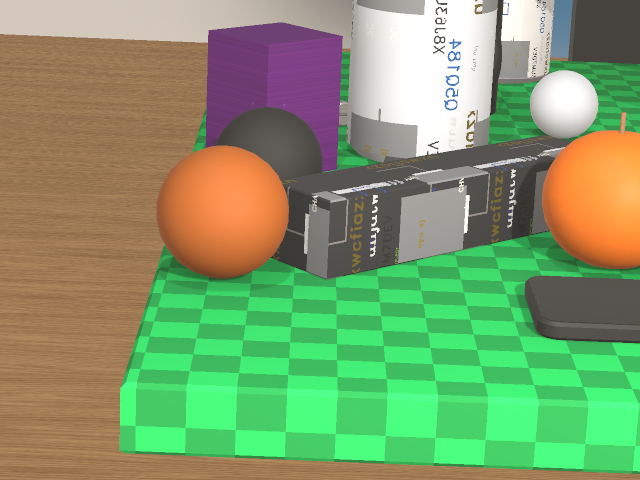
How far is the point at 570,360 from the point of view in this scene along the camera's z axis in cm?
76.2

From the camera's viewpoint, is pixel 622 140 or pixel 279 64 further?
pixel 279 64

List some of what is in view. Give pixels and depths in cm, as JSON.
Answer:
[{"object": "block", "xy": [276, 78], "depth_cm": 101.0}]

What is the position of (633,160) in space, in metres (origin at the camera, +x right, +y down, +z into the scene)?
(0.147, -0.037, 0.859)

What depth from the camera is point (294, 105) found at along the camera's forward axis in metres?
1.024

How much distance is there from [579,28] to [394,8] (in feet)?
9.345

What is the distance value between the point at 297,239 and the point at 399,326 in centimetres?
9.2

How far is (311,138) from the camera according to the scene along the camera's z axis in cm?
93.8

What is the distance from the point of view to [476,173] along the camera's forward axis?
2.969 feet

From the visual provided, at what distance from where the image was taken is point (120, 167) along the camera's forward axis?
3.930m

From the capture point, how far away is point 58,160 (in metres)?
3.967

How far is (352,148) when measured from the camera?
3.644 ft

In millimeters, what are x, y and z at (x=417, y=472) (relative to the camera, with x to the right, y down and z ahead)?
(129, 307, 2427)

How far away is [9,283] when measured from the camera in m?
3.129

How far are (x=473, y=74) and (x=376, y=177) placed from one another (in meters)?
0.196

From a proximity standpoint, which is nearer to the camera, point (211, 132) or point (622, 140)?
point (622, 140)

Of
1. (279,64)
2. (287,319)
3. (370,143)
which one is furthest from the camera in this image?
(370,143)

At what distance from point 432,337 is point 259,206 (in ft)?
0.333
